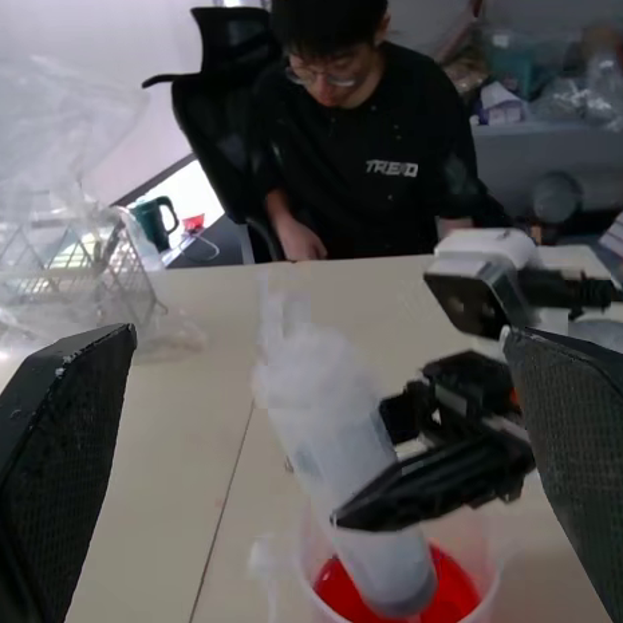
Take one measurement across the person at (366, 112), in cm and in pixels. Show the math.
Real span ≈ 39.4 cm
Endpoints: (247, 159), (450, 80)
Span in the image = √((450 − 247)² + (159 − 80)²) = 218 px
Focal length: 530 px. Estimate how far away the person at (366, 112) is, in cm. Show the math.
Depth = focal length × real span / span in the image = 530 × 39.4 / 218 = 95.8 cm
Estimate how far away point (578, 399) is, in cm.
7.8
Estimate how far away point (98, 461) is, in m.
0.08
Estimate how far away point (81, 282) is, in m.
0.53
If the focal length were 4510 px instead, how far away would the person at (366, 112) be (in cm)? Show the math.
Depth = focal length × real span / span in the image = 4510 × 39.4 / 218 = 815.1 cm
